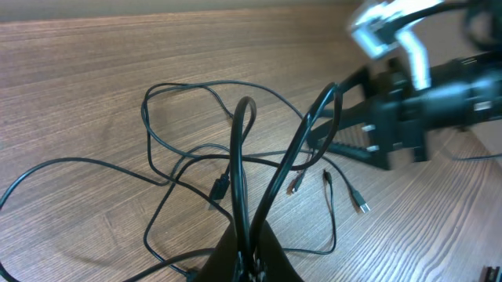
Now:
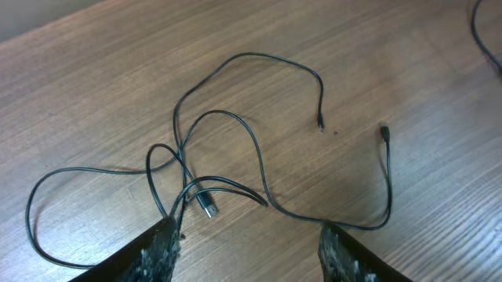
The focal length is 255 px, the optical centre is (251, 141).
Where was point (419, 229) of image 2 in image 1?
[353, 253]
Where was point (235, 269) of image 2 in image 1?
out of view
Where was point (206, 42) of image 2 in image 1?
[190, 81]
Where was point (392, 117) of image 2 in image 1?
[331, 165]
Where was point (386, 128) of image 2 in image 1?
[328, 173]
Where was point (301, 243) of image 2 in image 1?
hidden
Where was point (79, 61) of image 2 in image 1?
[52, 70]
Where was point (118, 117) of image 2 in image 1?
[96, 136]
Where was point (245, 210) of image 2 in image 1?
hidden
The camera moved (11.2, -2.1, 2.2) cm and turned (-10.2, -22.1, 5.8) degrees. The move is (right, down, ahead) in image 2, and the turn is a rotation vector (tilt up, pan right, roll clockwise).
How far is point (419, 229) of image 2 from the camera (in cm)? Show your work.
Match in image 1: (353, 253)
Lens distortion: small
Without the rotation = (353, 253) rotated by (10.2, 22.1, -5.8) degrees = (495, 207)
Parallax in x = 495 - 419 = 76 px
Pixels from centre = 495 - 251 = 244 px
Depth = (focal length * move right - pixels from centre * move ahead) / parallax = (255 * 11.2 - 244 * 2.2) / 76 = (2856 - 536.8) / 76 = 2319.2 / 76 = 30.5 cm
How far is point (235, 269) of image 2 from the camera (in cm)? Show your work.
Match in image 1: out of view, so can't triangulate
Estimated depth ≈ 28.3 cm
